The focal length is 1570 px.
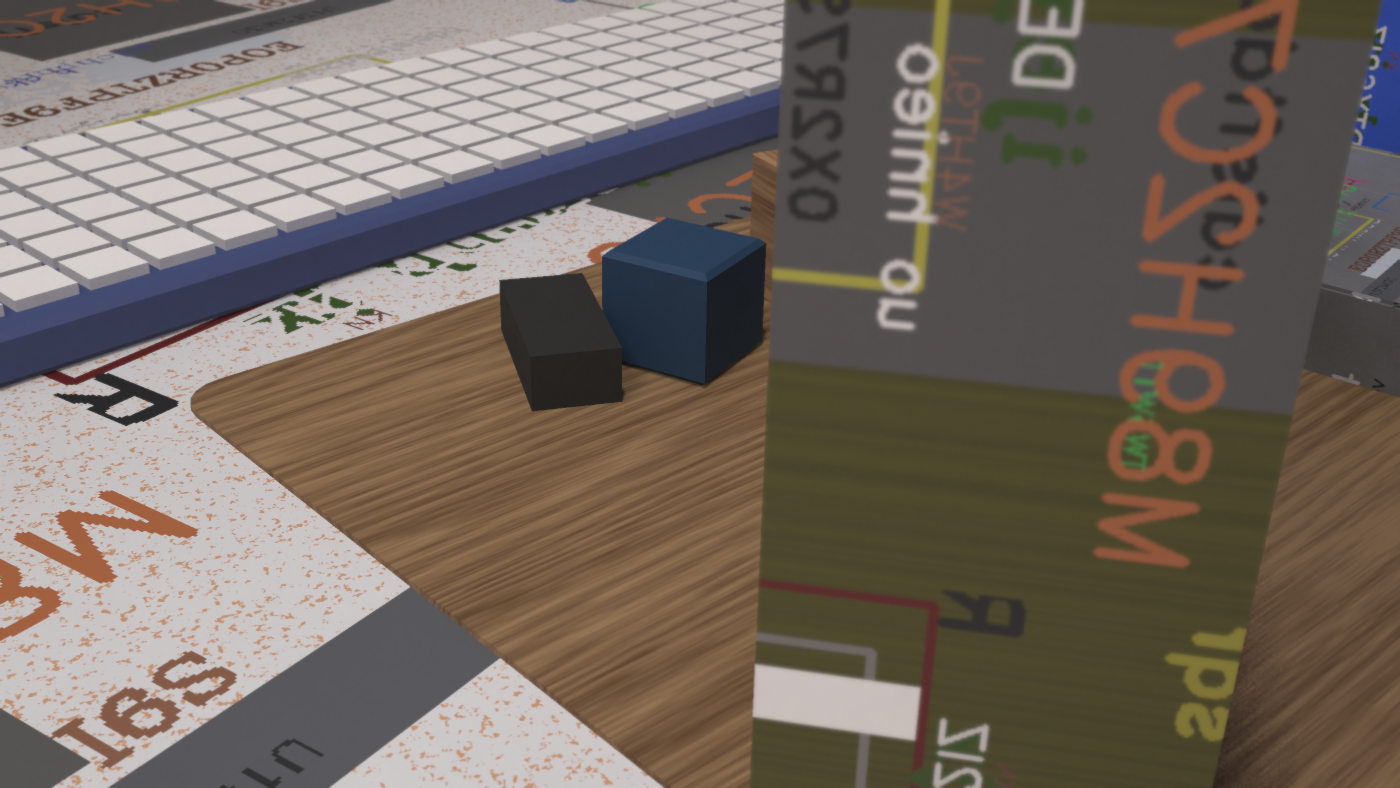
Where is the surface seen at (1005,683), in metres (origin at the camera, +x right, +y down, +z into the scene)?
(0.037, 0.035, 0.189)

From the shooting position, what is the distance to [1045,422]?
0.567 feet

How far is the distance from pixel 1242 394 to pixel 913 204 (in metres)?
0.041

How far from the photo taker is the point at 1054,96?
157 mm

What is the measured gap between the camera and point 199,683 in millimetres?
274

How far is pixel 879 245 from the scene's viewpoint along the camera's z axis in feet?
0.549

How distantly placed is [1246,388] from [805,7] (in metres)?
0.061

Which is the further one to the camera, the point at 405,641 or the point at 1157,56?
the point at 405,641

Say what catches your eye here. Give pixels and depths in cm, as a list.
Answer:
- keyboard (361, 170): 46.5 cm

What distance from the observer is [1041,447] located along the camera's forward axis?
6.86 inches

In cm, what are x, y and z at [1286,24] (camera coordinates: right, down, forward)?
(5.6, -3.5, 14.9)

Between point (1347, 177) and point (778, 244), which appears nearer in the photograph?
point (778, 244)

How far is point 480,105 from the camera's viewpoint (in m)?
0.525

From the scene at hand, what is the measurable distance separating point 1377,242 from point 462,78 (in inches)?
12.09

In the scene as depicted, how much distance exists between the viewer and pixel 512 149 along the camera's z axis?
1.590ft

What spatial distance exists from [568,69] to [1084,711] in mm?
420

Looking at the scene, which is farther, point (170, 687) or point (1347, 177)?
point (1347, 177)

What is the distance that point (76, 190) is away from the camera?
0.444 meters
